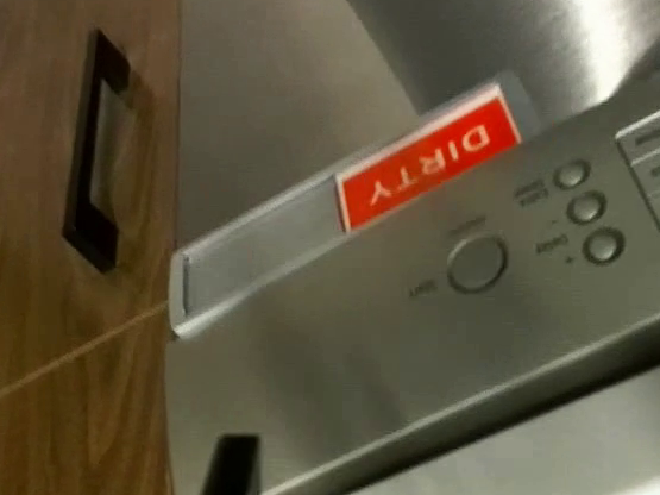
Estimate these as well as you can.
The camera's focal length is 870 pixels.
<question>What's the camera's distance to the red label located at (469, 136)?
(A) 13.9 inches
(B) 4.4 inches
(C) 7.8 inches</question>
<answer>(A) 13.9 inches</answer>
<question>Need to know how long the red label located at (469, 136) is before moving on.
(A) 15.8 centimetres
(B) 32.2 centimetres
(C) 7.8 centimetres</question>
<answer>(C) 7.8 centimetres</answer>
